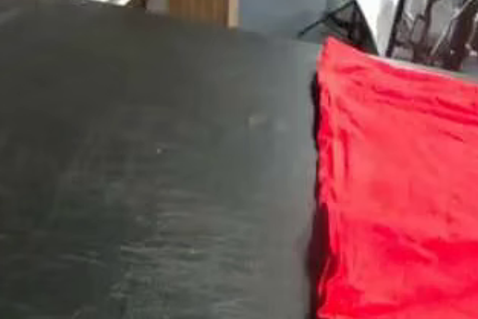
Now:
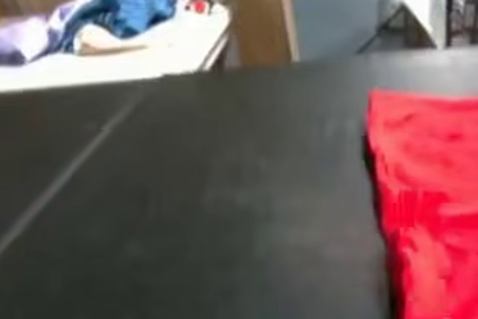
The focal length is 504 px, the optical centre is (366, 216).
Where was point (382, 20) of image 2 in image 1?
[330, 8]
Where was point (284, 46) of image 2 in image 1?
[222, 7]
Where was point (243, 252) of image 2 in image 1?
[97, 275]
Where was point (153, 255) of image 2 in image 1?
out of view
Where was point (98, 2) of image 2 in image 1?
out of view
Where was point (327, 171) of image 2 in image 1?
[242, 177]
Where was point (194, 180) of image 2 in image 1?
[56, 147]
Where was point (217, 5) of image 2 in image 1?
out of view
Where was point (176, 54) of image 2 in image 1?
out of view
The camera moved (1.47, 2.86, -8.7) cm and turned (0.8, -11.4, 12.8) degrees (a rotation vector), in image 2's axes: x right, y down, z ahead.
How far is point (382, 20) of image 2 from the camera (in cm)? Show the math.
Same point in image 1: (330, 8)
Lens distortion: small
Without the rotation = (330, 8) rotated by (-0.8, 11.4, -12.8) degrees = (386, 19)
Disparity in x = 386 - 382 = 4 px, too small to triangulate
Depth by eye: about 381.2 cm
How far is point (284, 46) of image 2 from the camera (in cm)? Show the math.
Same point in image 1: (222, 7)
Lens distortion: small
Without the rotation = (222, 7) rotated by (-0.8, 11.4, -12.8) degrees = (286, 48)
Disparity in x = 286 - 284 = 2 px, too small to triangulate
Depth by eye: about 110.8 cm
